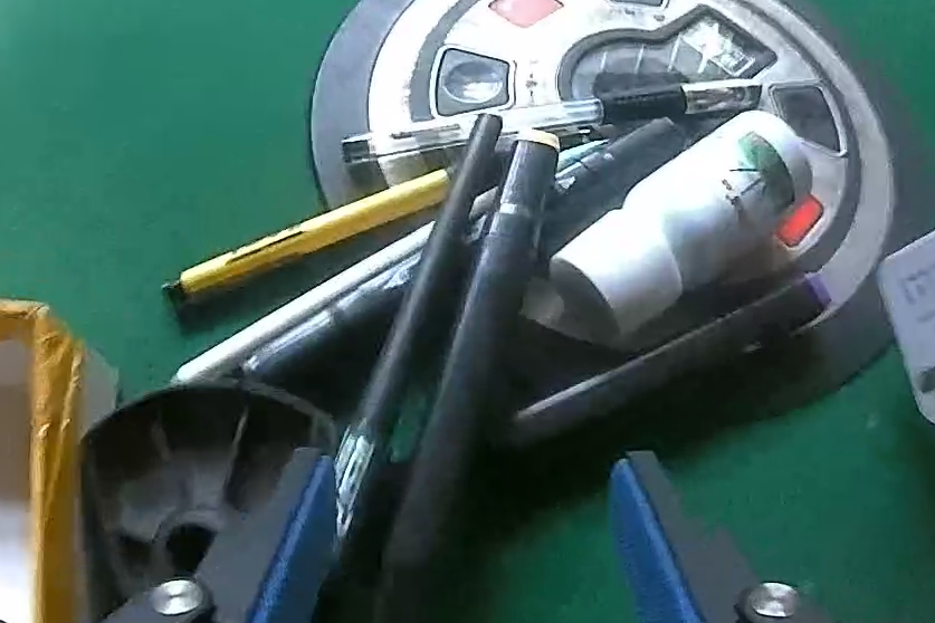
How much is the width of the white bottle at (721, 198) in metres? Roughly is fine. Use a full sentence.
Measured across, the white bottle at (721, 198) comes to 0.03 meters.
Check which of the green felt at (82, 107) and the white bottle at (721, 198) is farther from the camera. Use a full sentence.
When the green felt at (82, 107) and the white bottle at (721, 198) are compared by camera distance, the farther is the green felt.
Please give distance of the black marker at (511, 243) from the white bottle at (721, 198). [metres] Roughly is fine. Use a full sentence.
From the black marker at (511, 243) to the white bottle at (721, 198) it is 0.06 meters.
